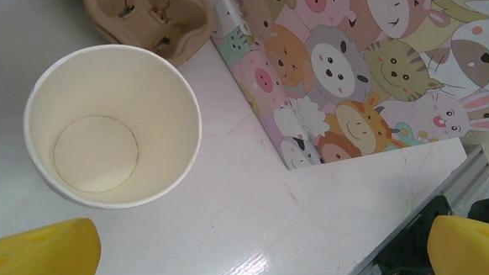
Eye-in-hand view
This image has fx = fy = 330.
| side offset the lidless cup @ x=115, y=124 (centimeters; positive means right) | -11.9 |
| the lidless cup @ x=115, y=124 distance from lens (centimeters) | 26.8 |
